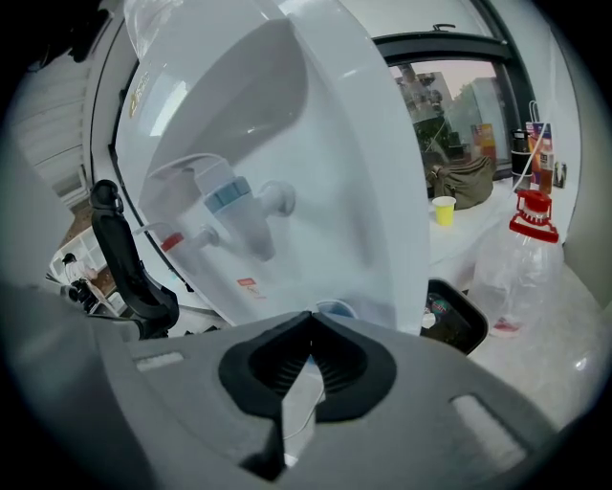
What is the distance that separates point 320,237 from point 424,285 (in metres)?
0.086

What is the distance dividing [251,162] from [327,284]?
0.130 m

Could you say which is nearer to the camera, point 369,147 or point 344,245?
point 369,147

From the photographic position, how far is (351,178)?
0.275 feet

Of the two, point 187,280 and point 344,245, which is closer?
point 344,245

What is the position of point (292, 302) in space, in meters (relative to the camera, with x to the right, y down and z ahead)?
(-0.022, 0.080, 0.181)

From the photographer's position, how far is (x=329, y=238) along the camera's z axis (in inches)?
4.52

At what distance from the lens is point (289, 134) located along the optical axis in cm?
8.0

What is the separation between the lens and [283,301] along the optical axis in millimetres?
185

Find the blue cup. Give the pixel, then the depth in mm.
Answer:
[334,309], 154 mm

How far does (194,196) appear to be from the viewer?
12.8cm

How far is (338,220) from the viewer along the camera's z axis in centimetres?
10.3

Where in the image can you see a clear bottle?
[515, 268]

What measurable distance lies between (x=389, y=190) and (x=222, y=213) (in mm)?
82

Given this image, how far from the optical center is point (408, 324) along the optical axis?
113 millimetres

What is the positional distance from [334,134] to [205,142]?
0.096 m

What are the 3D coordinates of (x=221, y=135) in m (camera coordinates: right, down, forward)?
(-0.063, -0.078, 0.082)

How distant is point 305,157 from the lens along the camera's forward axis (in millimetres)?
86

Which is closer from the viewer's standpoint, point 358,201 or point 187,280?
point 358,201

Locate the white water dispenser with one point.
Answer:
[316,144]
